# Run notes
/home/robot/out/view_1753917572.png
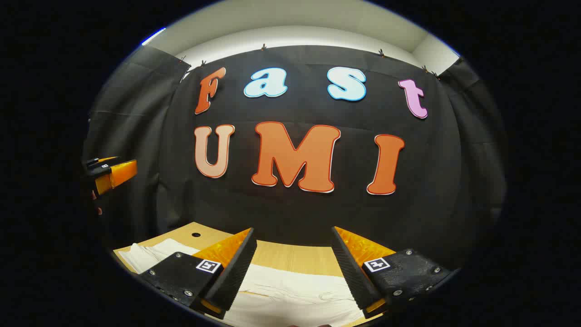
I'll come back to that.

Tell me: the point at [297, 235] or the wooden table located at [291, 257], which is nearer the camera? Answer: The wooden table located at [291, 257].
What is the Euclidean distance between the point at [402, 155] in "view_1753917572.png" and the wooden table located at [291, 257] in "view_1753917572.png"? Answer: Approximately 775 mm.
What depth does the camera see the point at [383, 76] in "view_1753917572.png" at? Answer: Approximately 507 mm.
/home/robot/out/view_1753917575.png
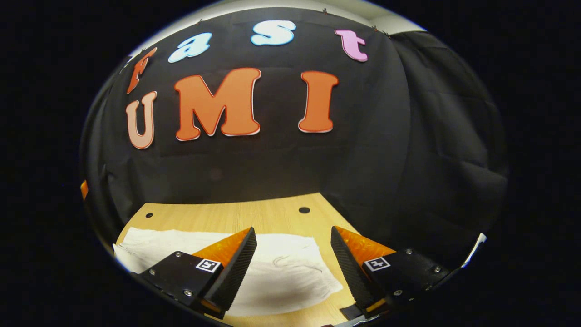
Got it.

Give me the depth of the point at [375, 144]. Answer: Approximately 595 mm.
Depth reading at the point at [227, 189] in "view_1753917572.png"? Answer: Approximately 714 mm.
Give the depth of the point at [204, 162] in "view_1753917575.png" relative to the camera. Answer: Approximately 571 mm.
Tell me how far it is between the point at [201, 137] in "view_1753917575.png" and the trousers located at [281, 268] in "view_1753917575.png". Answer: Approximately 610 mm.
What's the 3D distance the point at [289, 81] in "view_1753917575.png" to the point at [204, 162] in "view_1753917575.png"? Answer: Approximately 536 mm.
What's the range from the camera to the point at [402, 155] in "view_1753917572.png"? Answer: Approximately 544 mm.
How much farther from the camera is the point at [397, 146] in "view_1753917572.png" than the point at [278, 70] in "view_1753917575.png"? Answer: 94 mm.
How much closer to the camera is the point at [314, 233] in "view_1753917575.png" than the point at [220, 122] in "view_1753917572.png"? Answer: 202 mm.
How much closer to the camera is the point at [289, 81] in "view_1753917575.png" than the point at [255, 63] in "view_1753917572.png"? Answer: 144 mm.
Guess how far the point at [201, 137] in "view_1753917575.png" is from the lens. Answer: Approximately 509 mm.
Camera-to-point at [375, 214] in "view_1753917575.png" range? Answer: Approximately 687 mm.
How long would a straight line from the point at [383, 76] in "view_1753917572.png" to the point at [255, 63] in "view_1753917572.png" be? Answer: Approximately 717 mm.
